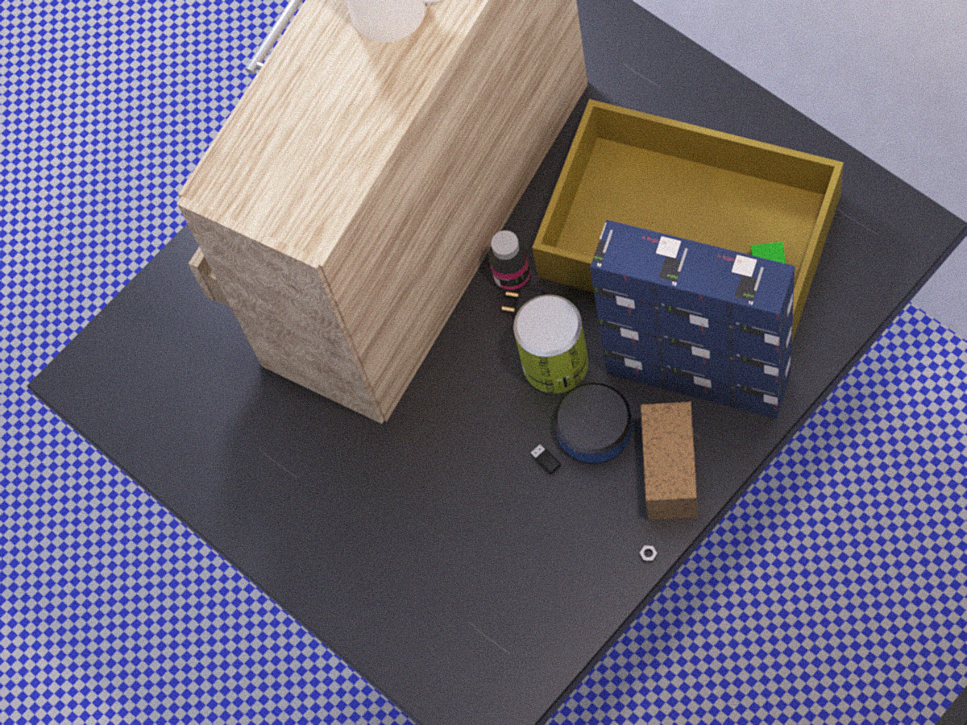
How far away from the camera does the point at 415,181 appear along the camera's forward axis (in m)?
2.17

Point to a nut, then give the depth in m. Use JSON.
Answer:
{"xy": [646, 549], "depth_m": 2.292}

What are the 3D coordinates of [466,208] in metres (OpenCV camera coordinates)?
(-0.018, -0.170, 2.340)

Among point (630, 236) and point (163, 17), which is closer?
point (630, 236)

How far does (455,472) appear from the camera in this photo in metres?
2.36

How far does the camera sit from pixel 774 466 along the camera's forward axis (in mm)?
3111

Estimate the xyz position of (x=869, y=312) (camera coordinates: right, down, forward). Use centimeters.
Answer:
(43.3, -5.6, 238.0)

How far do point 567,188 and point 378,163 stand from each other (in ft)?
1.34

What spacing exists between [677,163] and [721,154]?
2.49 inches

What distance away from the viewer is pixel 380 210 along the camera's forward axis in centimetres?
211.4

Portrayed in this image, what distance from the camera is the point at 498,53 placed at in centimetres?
222.7

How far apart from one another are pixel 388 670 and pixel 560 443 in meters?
0.31

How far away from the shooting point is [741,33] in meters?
2.91

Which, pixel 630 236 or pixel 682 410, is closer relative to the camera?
pixel 630 236

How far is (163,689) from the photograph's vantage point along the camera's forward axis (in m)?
3.08

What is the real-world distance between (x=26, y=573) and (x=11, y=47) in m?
0.94

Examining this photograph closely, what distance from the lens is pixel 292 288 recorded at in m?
2.13
